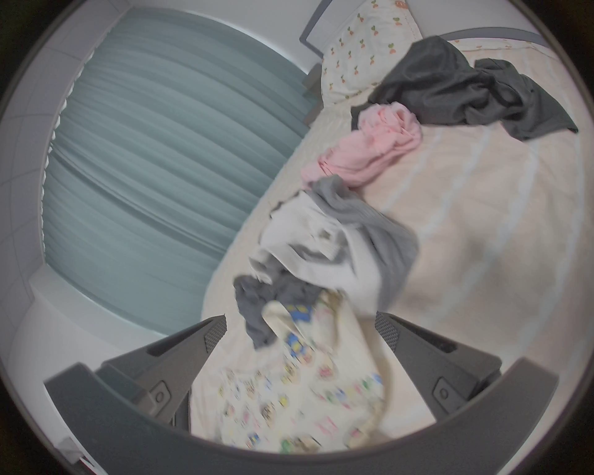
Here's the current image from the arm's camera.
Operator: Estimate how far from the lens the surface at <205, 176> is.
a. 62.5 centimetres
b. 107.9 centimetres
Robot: b
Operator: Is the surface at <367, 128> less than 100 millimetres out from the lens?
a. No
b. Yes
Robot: a
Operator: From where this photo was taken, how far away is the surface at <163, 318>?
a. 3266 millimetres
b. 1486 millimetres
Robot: b
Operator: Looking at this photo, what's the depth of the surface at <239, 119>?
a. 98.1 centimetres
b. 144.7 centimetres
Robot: a
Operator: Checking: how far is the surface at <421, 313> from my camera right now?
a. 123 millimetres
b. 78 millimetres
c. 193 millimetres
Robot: a
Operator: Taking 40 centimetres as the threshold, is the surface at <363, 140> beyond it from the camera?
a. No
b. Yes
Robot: a
